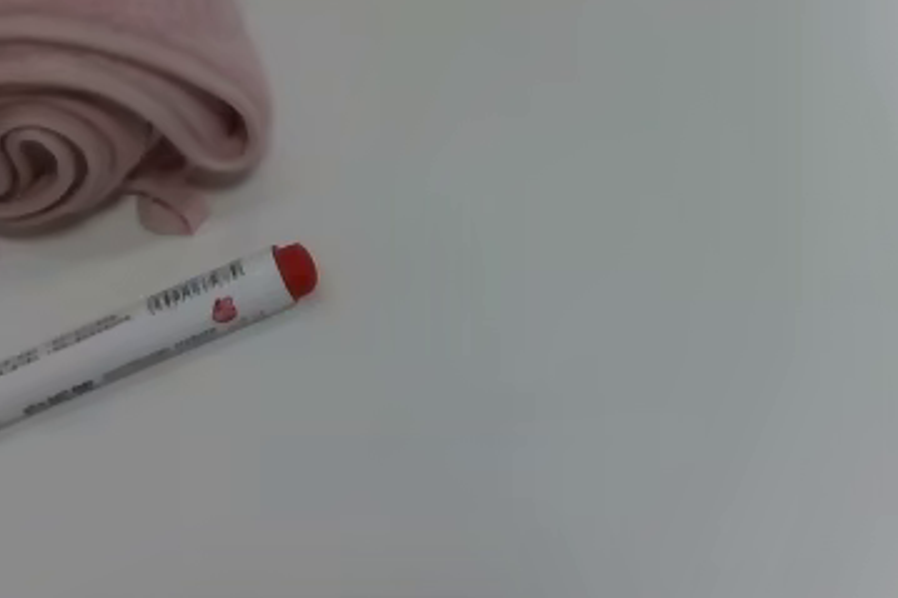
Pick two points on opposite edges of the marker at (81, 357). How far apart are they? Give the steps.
Physical span: about 1.6 cm
Edge pixels: (71, 333), (94, 388)
Span in pixels = sqrt((94 - 71)^2 + (388 - 333)^2) = 60 px
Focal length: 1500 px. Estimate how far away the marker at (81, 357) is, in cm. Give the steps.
Depth = focal length * physical span / span in pixels = 1500 * 1.6 / 60 = 40.0 cm
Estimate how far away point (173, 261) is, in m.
0.422
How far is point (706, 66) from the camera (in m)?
0.447
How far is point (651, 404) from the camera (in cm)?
37.9
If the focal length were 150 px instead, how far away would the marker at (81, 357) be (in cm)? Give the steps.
Depth = focal length * physical span / span in pixels = 150 * 1.6 / 60 = 4.0 cm
